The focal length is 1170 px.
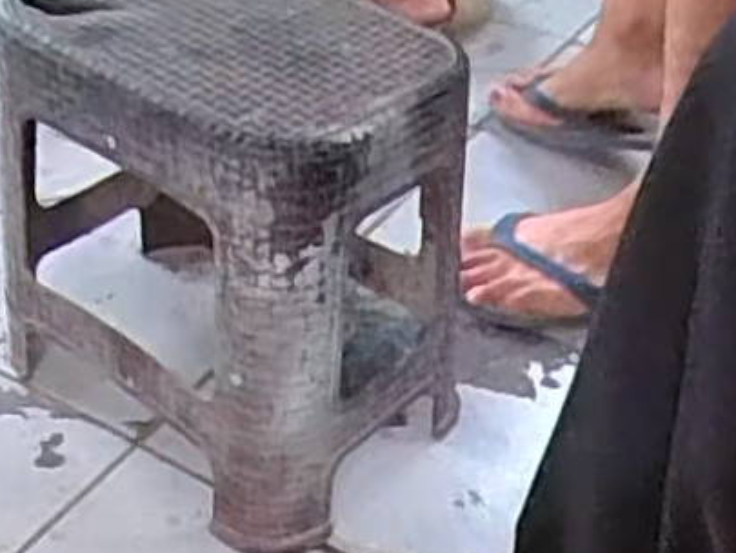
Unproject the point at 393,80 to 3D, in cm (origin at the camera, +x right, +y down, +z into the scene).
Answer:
(1.4, -11.4, 70.8)

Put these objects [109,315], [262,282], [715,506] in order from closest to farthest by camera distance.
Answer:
[715,506] → [262,282] → [109,315]

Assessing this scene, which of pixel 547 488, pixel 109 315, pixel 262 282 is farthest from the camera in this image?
pixel 109 315

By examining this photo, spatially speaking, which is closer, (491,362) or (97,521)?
(97,521)

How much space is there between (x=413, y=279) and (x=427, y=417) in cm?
10.5

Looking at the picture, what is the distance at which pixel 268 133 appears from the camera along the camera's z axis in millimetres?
645

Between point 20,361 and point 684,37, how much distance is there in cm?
54.0

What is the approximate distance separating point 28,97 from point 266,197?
19.1 cm

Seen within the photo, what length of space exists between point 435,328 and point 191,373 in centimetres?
20.8

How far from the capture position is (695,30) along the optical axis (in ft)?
2.822

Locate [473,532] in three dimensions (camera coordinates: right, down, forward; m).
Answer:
(0.074, 0.180, 0.823)

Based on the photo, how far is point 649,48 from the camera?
1089mm

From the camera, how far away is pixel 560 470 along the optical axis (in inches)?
21.61

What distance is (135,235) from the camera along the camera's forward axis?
1000 millimetres

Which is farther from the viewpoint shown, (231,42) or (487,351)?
(487,351)

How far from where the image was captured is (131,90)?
0.686 m

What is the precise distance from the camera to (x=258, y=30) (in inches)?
28.96

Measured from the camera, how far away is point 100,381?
843mm

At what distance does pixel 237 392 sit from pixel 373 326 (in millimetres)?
271

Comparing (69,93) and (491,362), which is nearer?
(69,93)

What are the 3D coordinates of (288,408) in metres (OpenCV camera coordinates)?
(-0.050, 0.083, 0.733)

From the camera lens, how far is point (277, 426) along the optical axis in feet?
2.428
